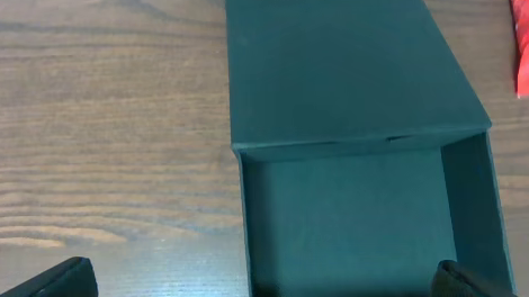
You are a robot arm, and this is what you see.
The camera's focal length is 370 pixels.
Q: Is the box located at <360, 120> found on the right side of the jaws from the camera's view? (yes/no)
A: yes
Q: How far forward must the end effector still travel before its fingertips draw even with the box located at <360, 120>? Tell me briefly.
A: Estimated 20.2 cm.
